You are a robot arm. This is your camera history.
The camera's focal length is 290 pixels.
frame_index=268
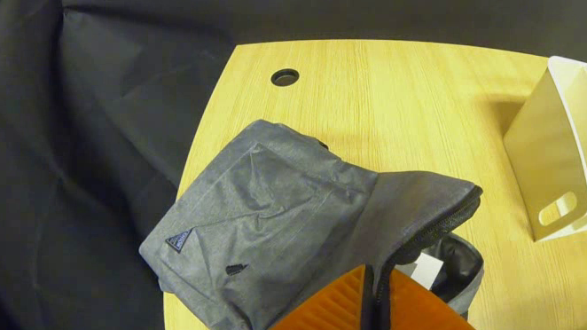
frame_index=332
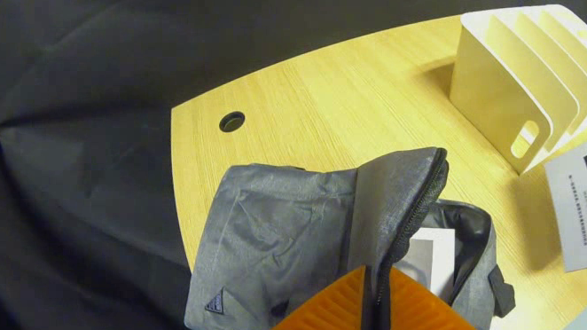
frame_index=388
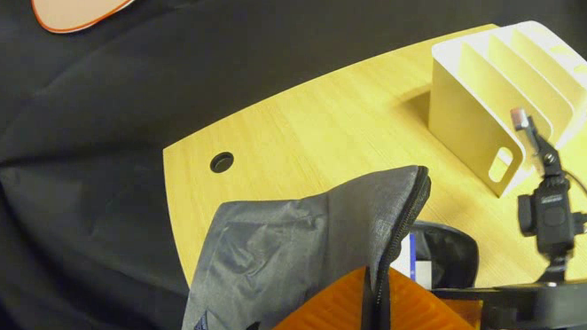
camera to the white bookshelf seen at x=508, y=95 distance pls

363 mm

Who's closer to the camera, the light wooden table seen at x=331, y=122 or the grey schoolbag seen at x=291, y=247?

The grey schoolbag

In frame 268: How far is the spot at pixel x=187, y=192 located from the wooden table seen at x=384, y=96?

383 mm

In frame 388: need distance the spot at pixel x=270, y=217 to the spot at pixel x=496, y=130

368 mm

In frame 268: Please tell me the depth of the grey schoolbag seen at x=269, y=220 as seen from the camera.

355 mm

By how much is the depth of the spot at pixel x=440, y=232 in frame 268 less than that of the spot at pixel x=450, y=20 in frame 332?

502 mm

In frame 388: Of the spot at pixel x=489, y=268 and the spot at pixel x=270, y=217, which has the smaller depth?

The spot at pixel x=489, y=268

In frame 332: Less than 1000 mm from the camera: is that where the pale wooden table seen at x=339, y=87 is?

Yes

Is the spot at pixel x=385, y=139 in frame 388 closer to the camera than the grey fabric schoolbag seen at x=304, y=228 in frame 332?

No

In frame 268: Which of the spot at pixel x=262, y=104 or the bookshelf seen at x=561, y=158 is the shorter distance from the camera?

The bookshelf seen at x=561, y=158

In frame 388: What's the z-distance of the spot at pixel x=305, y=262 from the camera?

381 mm

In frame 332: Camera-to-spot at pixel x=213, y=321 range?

314 mm

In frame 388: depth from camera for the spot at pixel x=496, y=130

312 mm

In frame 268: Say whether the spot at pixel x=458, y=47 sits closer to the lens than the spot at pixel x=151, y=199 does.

Yes

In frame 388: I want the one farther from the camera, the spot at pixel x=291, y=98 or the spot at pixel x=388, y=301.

The spot at pixel x=291, y=98

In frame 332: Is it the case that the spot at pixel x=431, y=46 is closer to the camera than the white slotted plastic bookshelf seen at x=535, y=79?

No

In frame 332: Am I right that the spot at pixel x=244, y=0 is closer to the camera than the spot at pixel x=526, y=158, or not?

No

